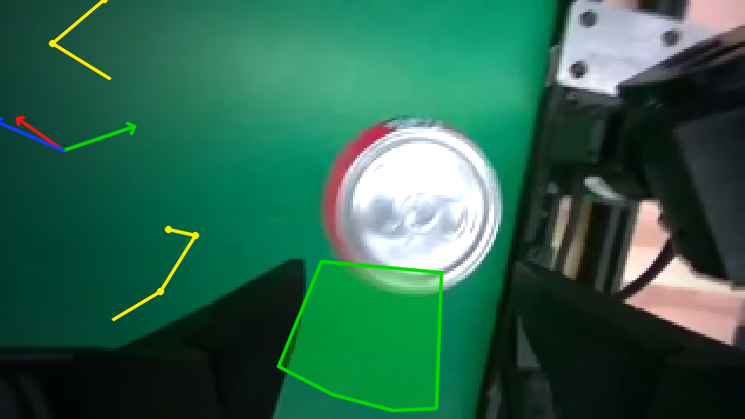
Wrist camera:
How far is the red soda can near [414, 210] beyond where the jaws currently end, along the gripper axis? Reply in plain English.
Still 0.019 m.
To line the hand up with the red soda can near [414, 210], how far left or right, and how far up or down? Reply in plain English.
Move 0.001 m right and 0.014 m up to align with the red soda can near [414, 210].
